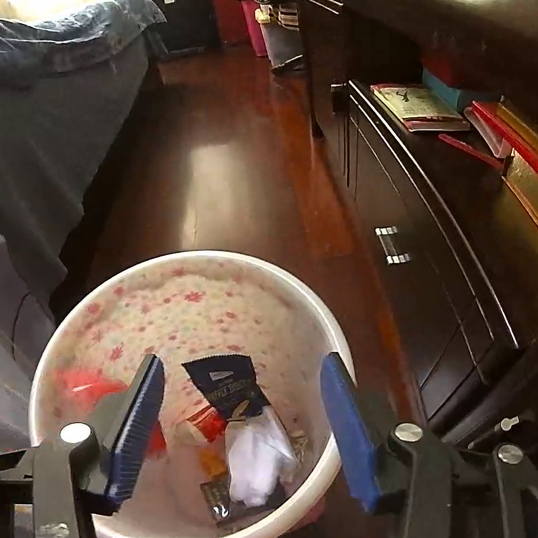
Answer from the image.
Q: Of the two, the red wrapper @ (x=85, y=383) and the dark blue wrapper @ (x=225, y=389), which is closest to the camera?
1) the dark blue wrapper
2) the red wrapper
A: 2
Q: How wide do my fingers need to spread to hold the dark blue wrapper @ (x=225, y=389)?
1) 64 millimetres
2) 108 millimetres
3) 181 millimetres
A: 1
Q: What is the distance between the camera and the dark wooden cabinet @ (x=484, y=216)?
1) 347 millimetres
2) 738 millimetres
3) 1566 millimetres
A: 1
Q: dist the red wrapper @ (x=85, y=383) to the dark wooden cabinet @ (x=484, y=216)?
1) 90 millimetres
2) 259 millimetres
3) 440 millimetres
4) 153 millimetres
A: 3
